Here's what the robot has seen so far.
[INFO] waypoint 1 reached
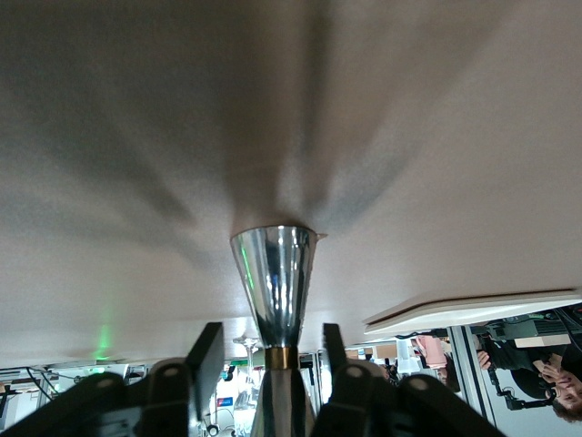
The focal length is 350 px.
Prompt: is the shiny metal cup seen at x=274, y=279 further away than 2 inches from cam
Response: yes

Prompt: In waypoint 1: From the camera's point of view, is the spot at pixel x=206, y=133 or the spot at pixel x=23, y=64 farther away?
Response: spot at pixel x=206, y=133

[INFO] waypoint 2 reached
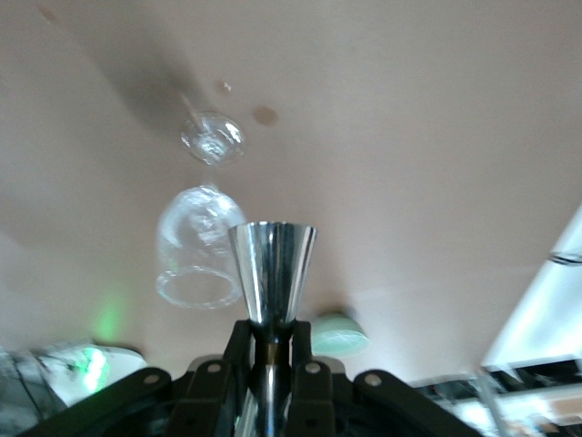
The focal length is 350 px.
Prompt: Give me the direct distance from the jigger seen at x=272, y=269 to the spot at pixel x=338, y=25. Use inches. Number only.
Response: 10.9

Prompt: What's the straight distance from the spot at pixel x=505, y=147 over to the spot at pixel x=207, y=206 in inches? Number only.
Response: 15.3

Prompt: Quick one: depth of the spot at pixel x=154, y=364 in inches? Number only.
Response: 37.5

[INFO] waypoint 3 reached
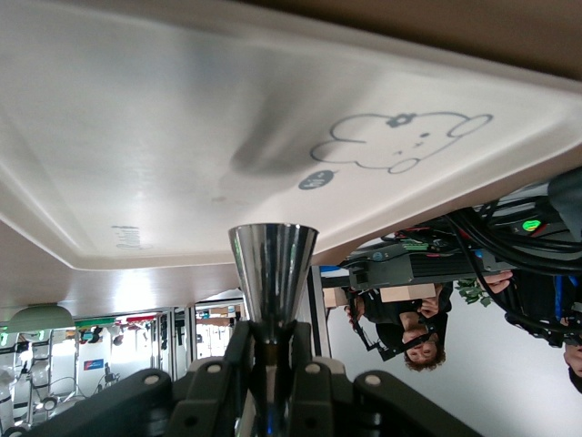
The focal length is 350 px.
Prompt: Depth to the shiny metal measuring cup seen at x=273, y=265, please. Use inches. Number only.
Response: 5.5

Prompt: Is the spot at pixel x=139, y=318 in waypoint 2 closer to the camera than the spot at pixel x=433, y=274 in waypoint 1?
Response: no

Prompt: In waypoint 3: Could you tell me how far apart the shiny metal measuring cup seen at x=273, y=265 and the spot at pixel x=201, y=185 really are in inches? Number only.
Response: 2.4

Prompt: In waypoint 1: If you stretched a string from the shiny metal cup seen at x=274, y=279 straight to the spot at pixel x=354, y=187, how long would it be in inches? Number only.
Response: 2.0

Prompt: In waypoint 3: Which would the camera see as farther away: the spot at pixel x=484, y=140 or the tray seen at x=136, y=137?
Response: spot at pixel x=484, y=140

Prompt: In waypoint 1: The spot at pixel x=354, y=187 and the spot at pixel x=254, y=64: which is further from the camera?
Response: spot at pixel x=354, y=187

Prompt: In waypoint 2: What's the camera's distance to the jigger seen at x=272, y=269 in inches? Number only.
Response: 5.5

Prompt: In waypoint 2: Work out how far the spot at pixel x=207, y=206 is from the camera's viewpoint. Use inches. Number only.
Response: 12.4

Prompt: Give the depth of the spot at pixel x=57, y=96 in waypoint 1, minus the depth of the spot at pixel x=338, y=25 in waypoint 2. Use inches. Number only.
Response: -10.0

